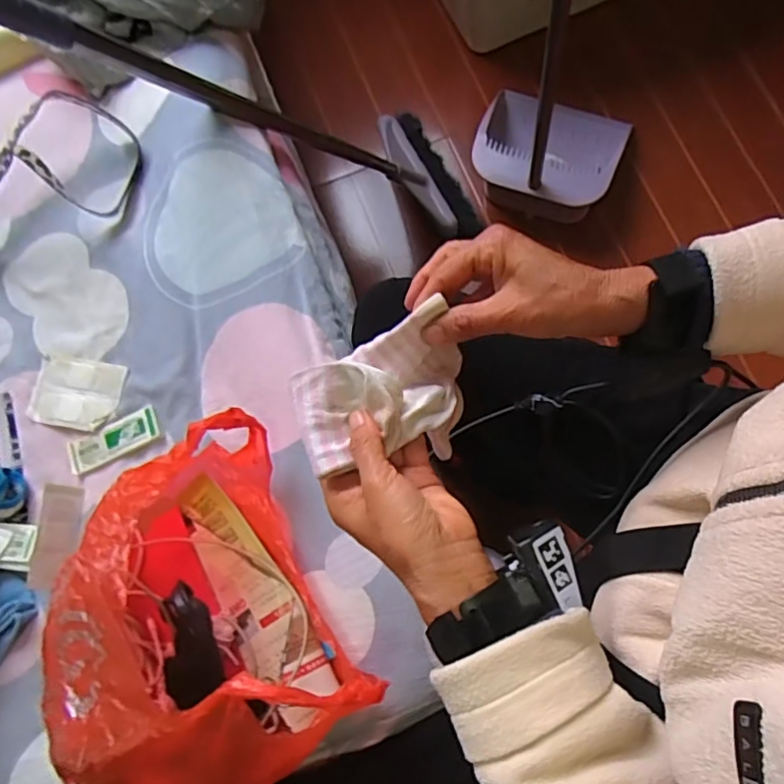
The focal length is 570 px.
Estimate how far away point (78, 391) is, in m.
0.543
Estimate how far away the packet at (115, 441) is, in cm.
53.3
